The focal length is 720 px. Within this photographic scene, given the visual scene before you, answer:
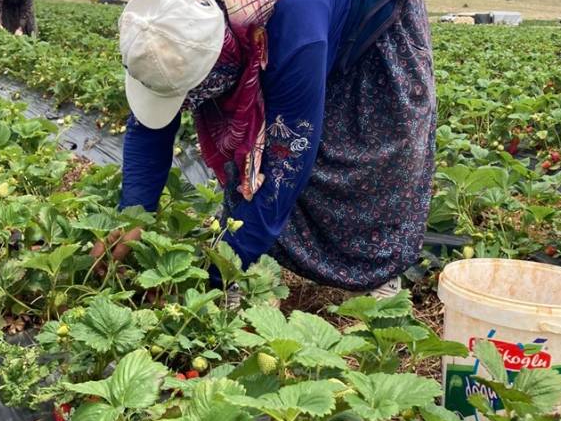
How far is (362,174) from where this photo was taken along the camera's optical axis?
275 centimetres

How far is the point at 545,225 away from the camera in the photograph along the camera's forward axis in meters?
3.19

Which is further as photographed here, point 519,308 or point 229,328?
point 229,328

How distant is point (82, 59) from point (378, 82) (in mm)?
6077

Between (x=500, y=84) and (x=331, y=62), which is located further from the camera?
(x=500, y=84)

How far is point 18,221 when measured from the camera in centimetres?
255

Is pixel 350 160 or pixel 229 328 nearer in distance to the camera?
pixel 229 328

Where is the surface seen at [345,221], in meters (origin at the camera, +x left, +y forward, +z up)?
(-0.26, 2.85, -0.04)

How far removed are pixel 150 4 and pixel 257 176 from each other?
69 cm

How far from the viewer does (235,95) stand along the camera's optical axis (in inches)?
87.5

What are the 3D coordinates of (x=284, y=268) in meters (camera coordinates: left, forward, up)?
(-0.02, 3.08, -0.24)

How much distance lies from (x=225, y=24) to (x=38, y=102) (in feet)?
19.5

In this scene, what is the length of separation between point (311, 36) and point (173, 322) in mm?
938

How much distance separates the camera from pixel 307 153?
7.35 ft

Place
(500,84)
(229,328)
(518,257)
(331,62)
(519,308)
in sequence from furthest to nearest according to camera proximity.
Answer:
(500,84)
(518,257)
(331,62)
(229,328)
(519,308)

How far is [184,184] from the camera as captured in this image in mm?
3166

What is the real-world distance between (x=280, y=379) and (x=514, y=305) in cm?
62

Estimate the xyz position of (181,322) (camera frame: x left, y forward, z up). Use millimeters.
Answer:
(291, 2186, -331)

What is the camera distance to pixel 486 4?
56.7 meters

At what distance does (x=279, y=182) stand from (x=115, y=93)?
3.74m

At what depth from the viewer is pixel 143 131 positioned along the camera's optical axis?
2.40 m

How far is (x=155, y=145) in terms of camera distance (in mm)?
2441

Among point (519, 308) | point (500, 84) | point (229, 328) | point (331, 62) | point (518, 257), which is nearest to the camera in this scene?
point (519, 308)
